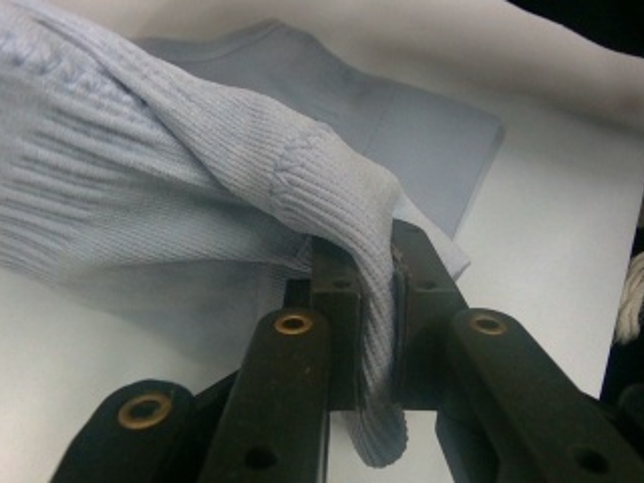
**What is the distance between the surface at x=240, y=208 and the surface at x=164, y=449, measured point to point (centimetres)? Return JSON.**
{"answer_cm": 7.8}

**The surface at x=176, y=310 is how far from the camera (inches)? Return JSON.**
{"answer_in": 7.5}

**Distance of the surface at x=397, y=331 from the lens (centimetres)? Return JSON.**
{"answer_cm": 8.7}

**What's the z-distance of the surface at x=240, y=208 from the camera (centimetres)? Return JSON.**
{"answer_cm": 12.2}

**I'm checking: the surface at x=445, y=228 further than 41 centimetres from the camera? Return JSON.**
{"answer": false}

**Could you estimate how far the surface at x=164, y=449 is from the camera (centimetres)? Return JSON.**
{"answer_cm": 5.2}

